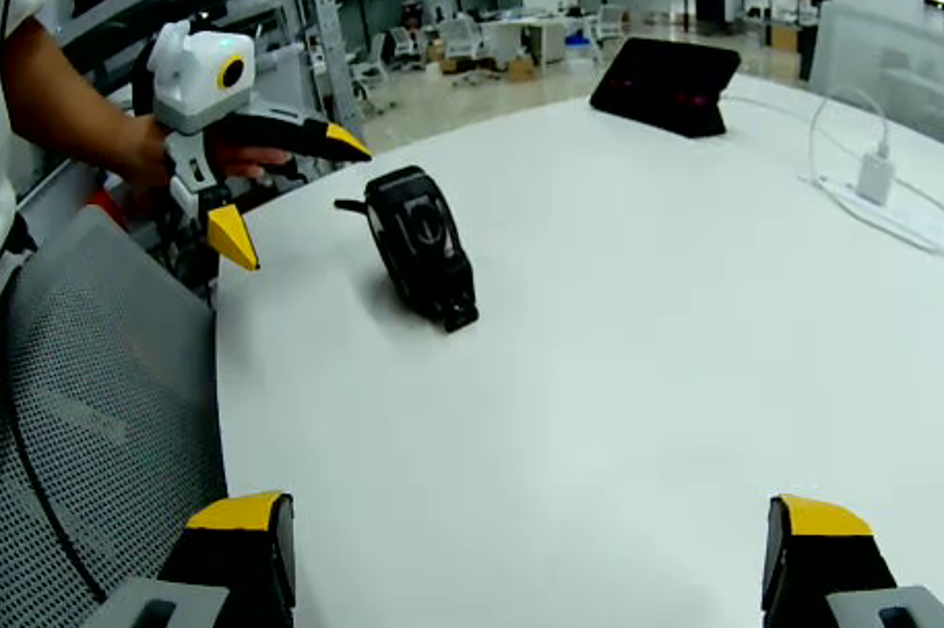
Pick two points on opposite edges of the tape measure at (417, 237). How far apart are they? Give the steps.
Actual size ≈ 10.8 cm
Endpoints: (375, 178), (475, 320)
Size in the image = √((475 - 375)² + (320 - 178)²) = 174 px
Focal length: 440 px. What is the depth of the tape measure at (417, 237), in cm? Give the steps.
Distance from the camera = focal length × actual size / size in the image = 440 × 10.8 / 174 = 27.3 cm
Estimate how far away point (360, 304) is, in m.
0.284
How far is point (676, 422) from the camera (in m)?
0.191
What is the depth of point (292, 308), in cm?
28.7
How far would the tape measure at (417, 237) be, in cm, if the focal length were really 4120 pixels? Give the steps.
Distance from the camera = focal length × actual size / size in the image = 4120 × 10.8 / 174 = 255.7 cm
